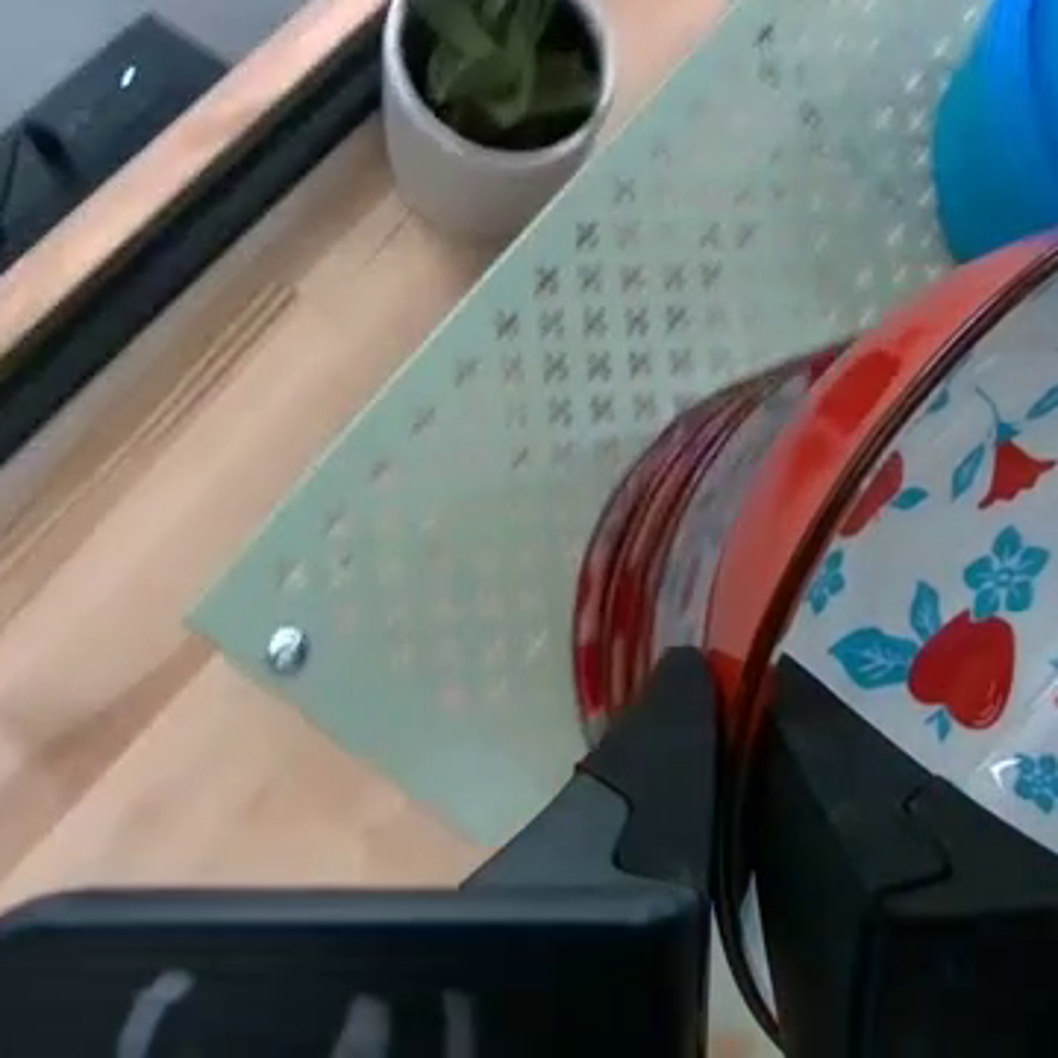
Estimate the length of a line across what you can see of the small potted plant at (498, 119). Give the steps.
Real size ~ 7.1 cm
Endpoints: (386, 119), (601, 119)
Apparent size = 601 - 386 = 215 px
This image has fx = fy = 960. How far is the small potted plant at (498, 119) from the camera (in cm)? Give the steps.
Distance = focal length * real size / apparent size = 960 * 7.1 / 215 = 31.7 cm
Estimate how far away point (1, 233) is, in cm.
61.7
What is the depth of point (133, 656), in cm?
33.4
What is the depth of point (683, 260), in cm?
25.4
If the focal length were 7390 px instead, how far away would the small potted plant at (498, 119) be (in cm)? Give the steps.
Distance = focal length * real size / apparent size = 7390 * 7.1 / 215 = 244.0 cm
